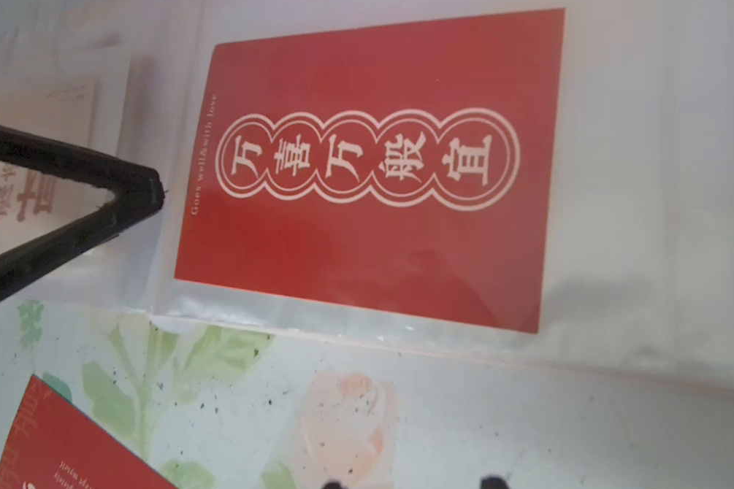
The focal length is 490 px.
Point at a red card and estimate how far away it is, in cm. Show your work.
Position in the image: (376, 138)
Edge pixels: (356, 306), (379, 26)
Apparent size = √((379 - 356)² + (306 - 26)²) = 281 px
Actual size ≈ 9.7 cm
Depth = focal length · actual size / apparent size = 490 · 9.7 / 281 = 16.9 cm
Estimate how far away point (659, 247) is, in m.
0.141
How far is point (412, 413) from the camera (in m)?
0.165
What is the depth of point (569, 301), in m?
0.148
